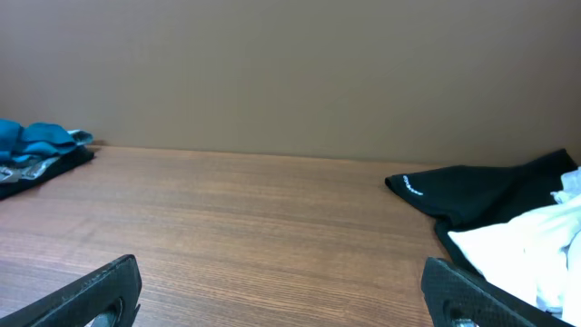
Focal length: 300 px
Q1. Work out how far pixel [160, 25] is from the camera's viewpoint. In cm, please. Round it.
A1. 58 centimeters

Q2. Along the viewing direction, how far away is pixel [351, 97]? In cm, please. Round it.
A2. 57 centimeters

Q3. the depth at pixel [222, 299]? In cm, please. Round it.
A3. 31 centimeters

